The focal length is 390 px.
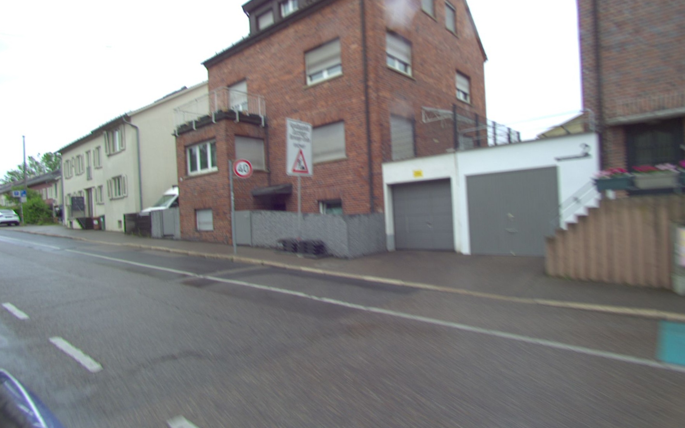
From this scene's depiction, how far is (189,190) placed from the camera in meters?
16.3

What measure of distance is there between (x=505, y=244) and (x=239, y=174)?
9.82m

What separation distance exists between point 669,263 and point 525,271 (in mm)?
2299

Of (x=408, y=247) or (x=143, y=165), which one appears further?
(x=143, y=165)

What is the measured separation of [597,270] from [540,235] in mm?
2535

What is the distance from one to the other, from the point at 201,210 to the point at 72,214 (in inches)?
782

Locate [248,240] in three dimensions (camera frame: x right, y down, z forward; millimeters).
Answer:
(-3371, 914, 13843)

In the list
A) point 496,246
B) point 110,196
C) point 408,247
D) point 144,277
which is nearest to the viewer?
point 496,246

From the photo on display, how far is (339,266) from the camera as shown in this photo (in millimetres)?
10032

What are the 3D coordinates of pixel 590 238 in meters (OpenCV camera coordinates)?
(4.57, 0.44, 7.20)

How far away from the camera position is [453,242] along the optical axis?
11.4 meters

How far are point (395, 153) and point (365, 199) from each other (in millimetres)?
1943

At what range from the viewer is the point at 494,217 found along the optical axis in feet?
33.7

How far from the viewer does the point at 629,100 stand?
8685mm

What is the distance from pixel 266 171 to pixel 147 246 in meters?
5.64

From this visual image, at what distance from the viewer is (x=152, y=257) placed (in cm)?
1265

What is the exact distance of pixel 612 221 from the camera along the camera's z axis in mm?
6981

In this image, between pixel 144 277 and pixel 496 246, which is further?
pixel 144 277

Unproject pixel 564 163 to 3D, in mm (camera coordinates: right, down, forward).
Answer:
(5220, -1161, 9169)

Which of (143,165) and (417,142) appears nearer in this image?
(417,142)

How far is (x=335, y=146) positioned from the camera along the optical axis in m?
13.8

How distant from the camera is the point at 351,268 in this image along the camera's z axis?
1003 centimetres

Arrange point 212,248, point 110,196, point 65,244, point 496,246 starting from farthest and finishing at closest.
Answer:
point 110,196 → point 65,244 → point 212,248 → point 496,246
